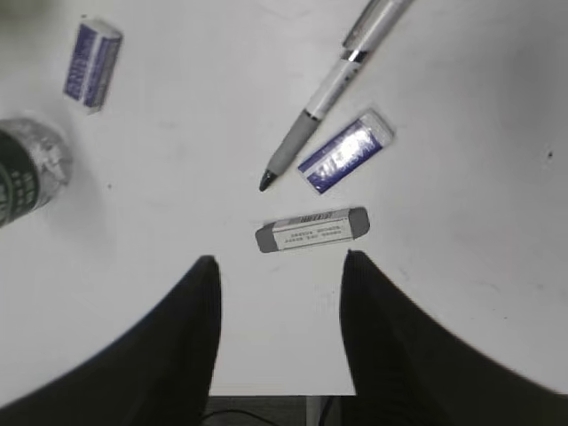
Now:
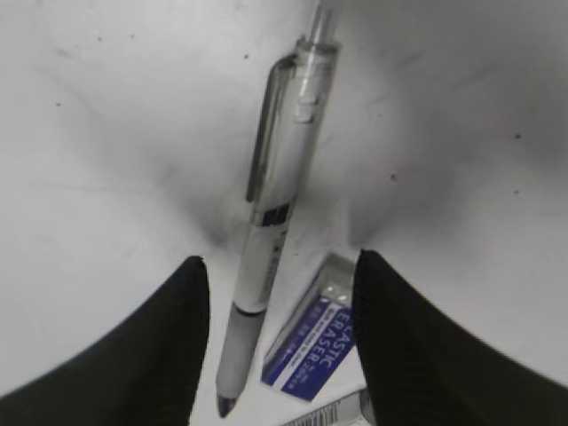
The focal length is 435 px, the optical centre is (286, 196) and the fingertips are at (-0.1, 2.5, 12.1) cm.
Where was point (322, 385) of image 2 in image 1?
[333, 184]
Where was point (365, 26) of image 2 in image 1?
out of view
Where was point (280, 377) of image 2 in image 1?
[310, 168]
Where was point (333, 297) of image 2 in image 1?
[364, 123]
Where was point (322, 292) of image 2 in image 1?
[360, 118]
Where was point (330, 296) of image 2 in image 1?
[363, 122]
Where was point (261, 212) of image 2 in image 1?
[349, 51]
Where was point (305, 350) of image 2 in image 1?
[334, 153]
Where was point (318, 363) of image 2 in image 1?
[337, 166]
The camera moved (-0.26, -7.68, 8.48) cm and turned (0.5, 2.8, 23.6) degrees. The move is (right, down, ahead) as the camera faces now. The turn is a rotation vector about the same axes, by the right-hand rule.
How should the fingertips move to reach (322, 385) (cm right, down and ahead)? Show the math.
In image 1: (333, 184)
Lens distortion: small
Corrected for the turn = (333, 184) rotated by (-0.5, -2.8, -23.6) degrees = (304, 174)
Shift in y = 174 − 385 = -211 px
Pixels from centre = 174 − 196 = -22 px
Depth = (focal length × move down − pixels from centre × move ahead) / shift = (435 × (-7.68) − (-22) × 8.48) / (-211) = (-3340.8 − (-186.56)) / (-211) = -3154.24 / (-211) = 14.9 cm
Right of the camera = (x − centre x) × depth / focal length = (322 − 286) × 14.9 / 435 = 1.2 cm
Down from the camera = (y − centre y) × depth / focal length = (385 − 196) × 14.9 / 435 = 6.5 cm
Offset = (right, down, depth) − fingertips = (1.2, 6.5, 14.9) − (-0.1, 2.5, 12.1) = (1.3, 4.0, 2.8) cm
Between the fingers? no
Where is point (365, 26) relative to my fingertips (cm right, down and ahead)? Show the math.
In image 1: out of view, so can't triangulate
Estimated depth ≈ 11.0 cm
Right of the camera = (x − centre x) × depth / focal length = (365 − 286) × 11.0 / 435 = 2.0 cm
Down from the camera = (y − centre y) × depth / focal length = (26 − 196) × 11.0 / 435 = -4.3 cm
Offset = (right, down, depth) − fingertips = (2.0, -4.3, 11.0) − (-0.1, 2.5, 12.1) = (2.1, -6.8, -1.1) cm
Between the fingers? no
